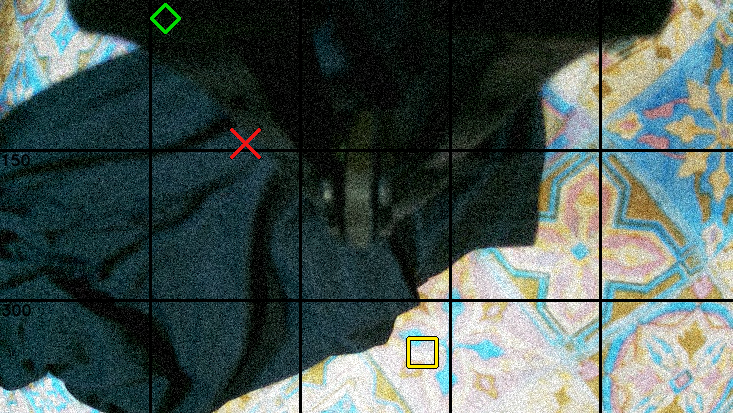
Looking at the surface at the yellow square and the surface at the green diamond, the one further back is the surface at the yellow square.
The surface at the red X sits 179mm from the camera.
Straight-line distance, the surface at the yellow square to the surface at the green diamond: 195mm.
